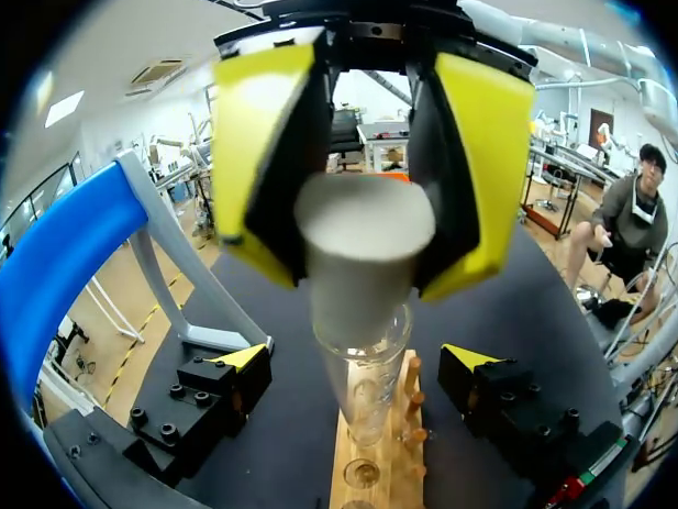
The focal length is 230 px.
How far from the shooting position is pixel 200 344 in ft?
0.92

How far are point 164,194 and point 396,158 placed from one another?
3.35m

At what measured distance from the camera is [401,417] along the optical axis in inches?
6.86

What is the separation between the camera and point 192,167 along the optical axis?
2.48m

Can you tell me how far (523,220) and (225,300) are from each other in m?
2.47

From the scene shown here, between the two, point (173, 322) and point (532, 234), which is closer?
point (173, 322)

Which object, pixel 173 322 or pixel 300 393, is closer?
pixel 300 393

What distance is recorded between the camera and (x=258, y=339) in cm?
25.8

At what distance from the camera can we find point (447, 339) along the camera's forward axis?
25.0 centimetres

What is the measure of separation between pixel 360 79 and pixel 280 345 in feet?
16.95

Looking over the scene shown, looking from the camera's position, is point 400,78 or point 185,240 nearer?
point 185,240

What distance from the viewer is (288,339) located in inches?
11.20

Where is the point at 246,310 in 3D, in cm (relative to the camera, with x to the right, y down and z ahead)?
(-14.3, 8.5, 33.3)

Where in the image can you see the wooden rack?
(377, 472)

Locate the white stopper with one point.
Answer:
[364, 231]

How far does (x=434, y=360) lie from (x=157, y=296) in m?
0.35

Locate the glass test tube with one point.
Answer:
(364, 373)

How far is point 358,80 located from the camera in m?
3.83

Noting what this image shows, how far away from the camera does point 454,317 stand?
10.78 inches

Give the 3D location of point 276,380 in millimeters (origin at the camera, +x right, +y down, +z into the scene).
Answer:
(-75, 145, 236)
